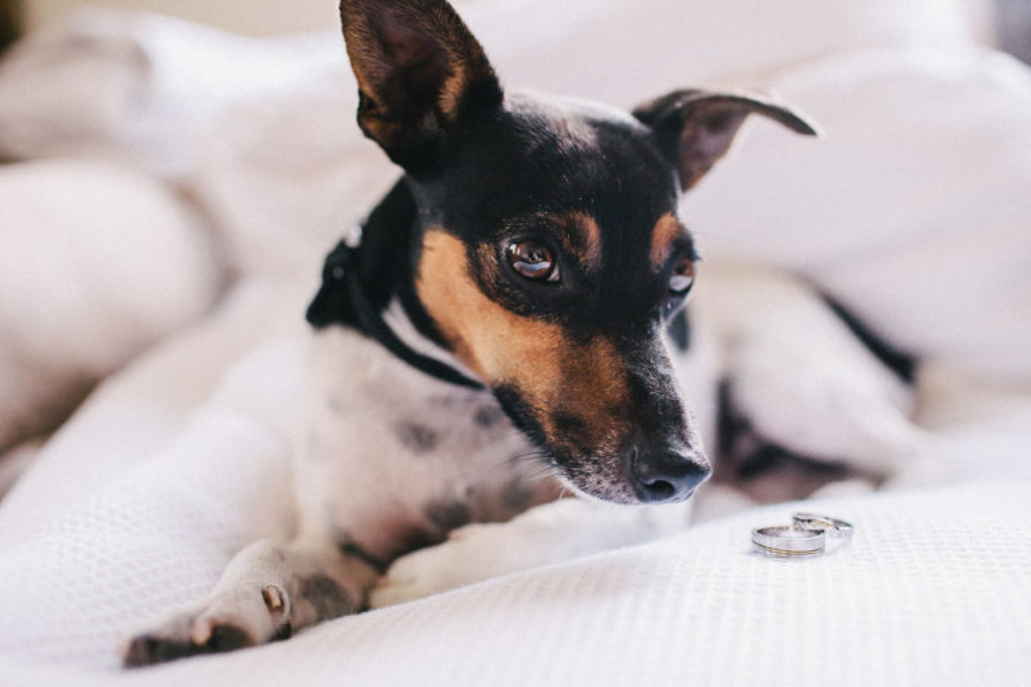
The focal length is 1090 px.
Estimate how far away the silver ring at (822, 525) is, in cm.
34.5
